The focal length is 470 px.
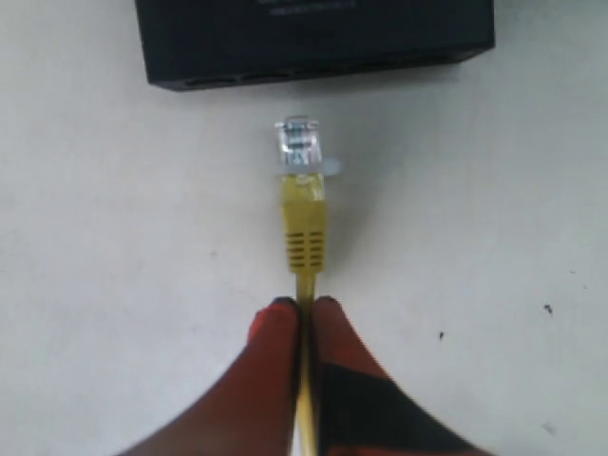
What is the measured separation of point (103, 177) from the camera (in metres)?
0.13

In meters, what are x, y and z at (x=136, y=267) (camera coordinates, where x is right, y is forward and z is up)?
(-0.048, 0.136, -0.018)

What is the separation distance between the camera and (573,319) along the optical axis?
0.14 metres

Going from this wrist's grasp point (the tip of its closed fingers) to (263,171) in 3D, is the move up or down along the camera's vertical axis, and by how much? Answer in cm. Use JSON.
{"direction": "up", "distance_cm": 4.2}

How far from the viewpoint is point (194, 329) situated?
13.9cm

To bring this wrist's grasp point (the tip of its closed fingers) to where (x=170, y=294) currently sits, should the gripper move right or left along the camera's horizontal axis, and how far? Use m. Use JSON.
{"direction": "left", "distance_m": 0.040}

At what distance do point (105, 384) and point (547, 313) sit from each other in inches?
5.21

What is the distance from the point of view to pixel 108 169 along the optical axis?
13.1cm

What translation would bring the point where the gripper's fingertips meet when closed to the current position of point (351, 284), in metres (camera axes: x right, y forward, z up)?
(0.012, 0.017, 0.009)

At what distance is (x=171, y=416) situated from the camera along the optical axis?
0.14 m

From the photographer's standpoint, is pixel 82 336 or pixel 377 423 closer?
pixel 377 423

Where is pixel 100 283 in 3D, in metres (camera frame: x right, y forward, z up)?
(-0.059, 0.137, -0.022)

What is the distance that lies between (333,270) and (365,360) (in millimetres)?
51

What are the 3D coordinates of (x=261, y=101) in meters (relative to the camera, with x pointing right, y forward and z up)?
(-0.011, 0.127, 0.029)

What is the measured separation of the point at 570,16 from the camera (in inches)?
4.84

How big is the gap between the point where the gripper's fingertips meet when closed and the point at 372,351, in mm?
30

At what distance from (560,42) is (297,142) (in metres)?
0.07

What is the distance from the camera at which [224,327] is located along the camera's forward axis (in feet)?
0.46

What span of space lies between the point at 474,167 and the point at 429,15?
0.142 feet

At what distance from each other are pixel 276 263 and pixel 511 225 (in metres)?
0.07

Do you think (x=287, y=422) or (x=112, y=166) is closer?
(x=287, y=422)

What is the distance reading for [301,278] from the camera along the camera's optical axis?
117 mm

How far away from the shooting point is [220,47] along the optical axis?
0.362 feet

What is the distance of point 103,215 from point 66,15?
0.05 metres

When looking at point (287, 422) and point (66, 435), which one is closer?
point (287, 422)
